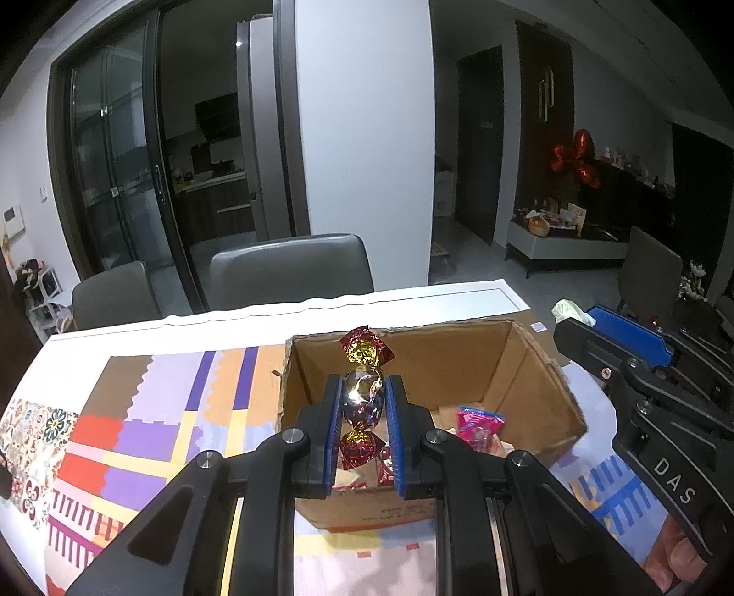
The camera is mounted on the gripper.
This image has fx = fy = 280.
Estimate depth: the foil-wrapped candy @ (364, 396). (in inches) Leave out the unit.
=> 4.2
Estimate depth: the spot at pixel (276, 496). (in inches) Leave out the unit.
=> 2.1
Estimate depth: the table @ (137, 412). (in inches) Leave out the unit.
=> 13.2
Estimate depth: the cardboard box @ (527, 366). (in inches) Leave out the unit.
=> 9.6
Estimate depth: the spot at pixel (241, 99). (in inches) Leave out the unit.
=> 40.0
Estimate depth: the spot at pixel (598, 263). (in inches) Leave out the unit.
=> 85.5
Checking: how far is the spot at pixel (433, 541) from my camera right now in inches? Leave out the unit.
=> 8.3
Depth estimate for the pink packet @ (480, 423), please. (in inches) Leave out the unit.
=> 10.6
